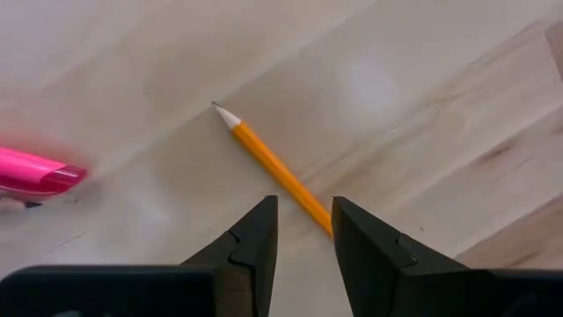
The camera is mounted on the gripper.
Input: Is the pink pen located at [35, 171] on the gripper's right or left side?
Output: left
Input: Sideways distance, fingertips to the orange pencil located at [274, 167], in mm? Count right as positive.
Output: -14
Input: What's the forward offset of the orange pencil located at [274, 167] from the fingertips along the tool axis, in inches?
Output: 1.1
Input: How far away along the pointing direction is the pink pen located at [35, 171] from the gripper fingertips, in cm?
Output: 1.2
